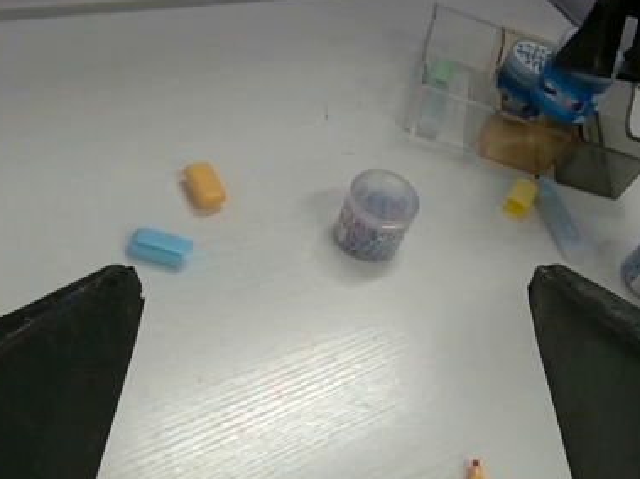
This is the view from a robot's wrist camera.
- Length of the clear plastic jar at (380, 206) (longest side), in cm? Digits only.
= 7.6
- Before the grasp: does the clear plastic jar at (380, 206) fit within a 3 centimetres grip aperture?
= No
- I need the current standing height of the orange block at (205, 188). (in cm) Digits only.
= 1.5
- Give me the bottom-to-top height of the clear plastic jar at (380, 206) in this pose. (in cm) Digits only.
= 5.4
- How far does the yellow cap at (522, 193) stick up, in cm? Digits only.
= 1.6
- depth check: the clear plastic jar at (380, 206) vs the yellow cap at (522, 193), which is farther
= yellow cap
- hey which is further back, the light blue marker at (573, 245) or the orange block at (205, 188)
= light blue marker
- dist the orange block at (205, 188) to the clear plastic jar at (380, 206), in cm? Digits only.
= 14.2
